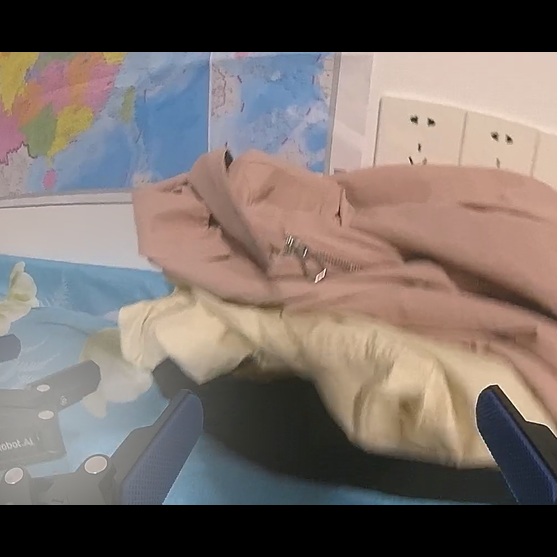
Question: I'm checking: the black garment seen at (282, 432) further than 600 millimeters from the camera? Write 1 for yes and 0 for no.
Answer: 0

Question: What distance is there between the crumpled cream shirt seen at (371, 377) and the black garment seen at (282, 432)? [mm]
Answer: 106

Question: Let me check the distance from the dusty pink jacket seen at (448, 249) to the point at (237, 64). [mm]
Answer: 278

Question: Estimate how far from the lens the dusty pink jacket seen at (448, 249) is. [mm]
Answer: 211

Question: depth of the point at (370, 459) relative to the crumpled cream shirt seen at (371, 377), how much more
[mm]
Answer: 43

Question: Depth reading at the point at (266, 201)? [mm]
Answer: 285

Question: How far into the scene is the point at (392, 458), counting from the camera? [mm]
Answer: 225

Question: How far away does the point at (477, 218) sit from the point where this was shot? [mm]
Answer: 208

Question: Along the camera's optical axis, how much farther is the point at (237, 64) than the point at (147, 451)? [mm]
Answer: 231

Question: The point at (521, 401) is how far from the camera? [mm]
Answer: 150

